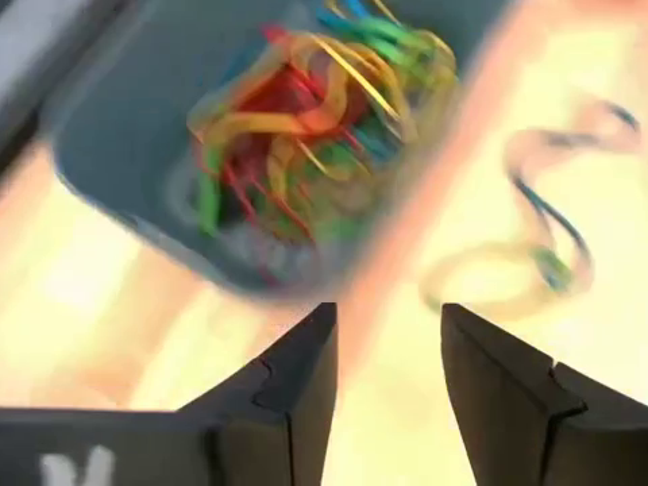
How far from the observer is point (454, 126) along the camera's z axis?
10.13 inches

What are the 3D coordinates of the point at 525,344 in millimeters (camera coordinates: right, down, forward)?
(37, 19, 79)

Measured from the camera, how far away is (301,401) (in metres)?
0.064

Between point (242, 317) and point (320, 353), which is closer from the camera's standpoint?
point (320, 353)

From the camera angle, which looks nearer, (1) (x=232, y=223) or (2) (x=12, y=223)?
(1) (x=232, y=223)

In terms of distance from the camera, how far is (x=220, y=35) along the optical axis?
0.806ft

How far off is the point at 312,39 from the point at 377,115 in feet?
0.178

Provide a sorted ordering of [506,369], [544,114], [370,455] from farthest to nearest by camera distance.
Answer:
[544,114], [370,455], [506,369]

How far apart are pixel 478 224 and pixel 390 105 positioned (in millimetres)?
82

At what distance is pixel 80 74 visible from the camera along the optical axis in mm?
282

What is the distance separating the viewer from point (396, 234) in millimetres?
242

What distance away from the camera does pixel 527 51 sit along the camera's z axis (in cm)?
26.8

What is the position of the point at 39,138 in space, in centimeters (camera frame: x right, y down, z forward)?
(-17.8, -6.6, 27.7)

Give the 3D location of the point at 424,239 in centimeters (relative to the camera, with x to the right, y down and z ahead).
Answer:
(5.6, -0.2, 24.0)

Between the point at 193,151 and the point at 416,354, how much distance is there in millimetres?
170

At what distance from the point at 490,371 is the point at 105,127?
0.657ft

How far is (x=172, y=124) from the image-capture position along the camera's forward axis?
245 millimetres

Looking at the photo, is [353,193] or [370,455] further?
[353,193]

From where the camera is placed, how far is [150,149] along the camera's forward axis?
23.6 centimetres

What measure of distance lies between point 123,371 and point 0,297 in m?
0.087

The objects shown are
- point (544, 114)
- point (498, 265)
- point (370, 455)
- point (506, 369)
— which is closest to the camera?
point (506, 369)

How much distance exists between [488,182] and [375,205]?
0.066 metres

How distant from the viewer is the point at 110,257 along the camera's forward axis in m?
0.252
